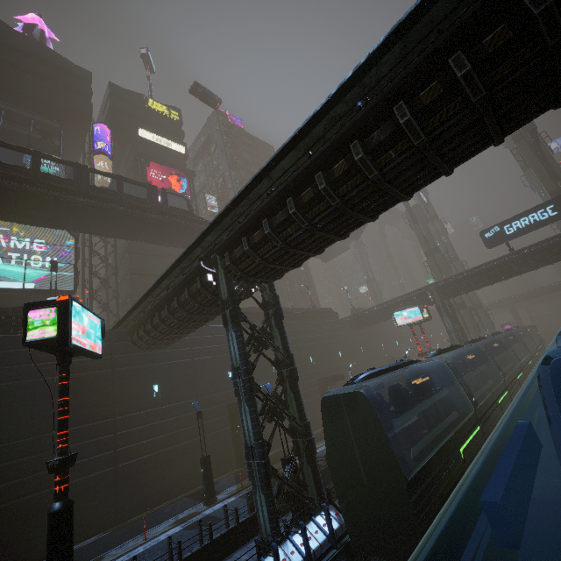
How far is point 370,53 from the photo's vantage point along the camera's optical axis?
21.4 feet

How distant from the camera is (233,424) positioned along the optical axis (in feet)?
76.4

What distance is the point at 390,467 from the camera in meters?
8.33

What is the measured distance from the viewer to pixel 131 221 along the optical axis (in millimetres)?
27266

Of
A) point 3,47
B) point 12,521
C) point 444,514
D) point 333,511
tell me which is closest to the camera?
point 444,514

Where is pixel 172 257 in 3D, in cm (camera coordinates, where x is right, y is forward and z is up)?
(-1563, 4050, 335)

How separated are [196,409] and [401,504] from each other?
13.4 m

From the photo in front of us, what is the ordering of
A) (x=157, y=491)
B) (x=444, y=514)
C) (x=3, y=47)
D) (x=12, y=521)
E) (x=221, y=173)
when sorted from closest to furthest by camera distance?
(x=444, y=514) < (x=12, y=521) < (x=157, y=491) < (x=3, y=47) < (x=221, y=173)

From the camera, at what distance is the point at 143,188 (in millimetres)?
29734

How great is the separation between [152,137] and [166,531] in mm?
49350

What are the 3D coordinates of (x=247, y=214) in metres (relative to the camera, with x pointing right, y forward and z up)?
(-1.34, 11.42, 2.69)

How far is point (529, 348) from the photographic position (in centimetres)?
3375

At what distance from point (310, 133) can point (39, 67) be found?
163ft

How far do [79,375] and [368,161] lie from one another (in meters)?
21.1

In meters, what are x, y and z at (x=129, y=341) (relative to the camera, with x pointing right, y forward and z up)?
(-11.32, 21.00, -4.56)

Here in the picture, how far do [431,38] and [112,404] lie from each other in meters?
24.0

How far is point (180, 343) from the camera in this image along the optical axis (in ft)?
77.6

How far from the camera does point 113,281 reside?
1537 inches

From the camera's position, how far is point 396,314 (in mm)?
27516

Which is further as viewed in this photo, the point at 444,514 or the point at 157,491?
the point at 157,491

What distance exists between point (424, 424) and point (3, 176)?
31859mm

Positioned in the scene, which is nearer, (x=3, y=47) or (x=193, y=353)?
(x=193, y=353)

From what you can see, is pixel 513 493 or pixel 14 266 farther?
pixel 14 266
